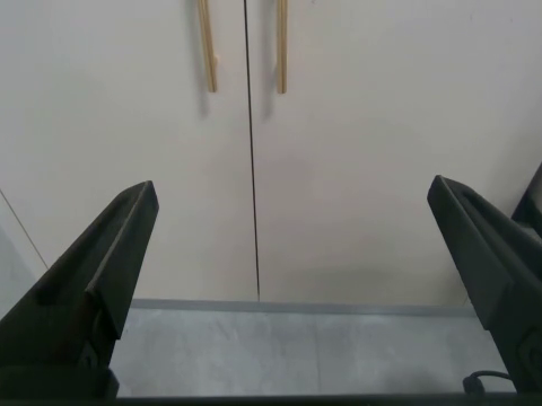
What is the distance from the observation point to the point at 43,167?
1.600ft

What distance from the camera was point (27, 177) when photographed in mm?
498

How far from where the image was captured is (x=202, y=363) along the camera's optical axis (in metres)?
0.70

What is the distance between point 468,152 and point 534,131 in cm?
8.0

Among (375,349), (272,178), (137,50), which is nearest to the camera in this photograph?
(137,50)

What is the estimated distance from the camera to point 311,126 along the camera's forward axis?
17.79 inches

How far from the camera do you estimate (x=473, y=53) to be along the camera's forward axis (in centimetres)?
39.6

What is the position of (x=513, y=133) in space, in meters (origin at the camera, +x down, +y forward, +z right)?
(-0.087, 0.462, 0.304)

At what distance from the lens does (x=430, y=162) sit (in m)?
0.49

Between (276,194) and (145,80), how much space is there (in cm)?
22.3

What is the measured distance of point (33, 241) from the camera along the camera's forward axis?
1.899 feet

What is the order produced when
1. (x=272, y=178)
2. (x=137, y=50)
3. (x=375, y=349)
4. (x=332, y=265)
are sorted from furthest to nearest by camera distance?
(x=375, y=349)
(x=332, y=265)
(x=272, y=178)
(x=137, y=50)

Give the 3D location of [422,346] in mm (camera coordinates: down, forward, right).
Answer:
(288, 731, 304)

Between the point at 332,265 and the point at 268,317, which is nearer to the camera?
the point at 332,265

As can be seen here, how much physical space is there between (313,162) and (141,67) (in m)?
0.23

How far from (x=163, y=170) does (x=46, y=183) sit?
0.548 ft

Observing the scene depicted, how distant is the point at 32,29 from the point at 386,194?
46.7 centimetres

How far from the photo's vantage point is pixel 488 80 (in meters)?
0.42

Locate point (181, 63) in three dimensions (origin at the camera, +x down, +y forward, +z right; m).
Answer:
(-0.152, 0.400, -0.098)

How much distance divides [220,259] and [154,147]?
227 millimetres

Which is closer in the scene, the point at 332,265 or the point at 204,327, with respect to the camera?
the point at 332,265

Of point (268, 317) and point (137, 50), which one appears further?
point (268, 317)

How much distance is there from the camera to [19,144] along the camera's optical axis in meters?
0.47
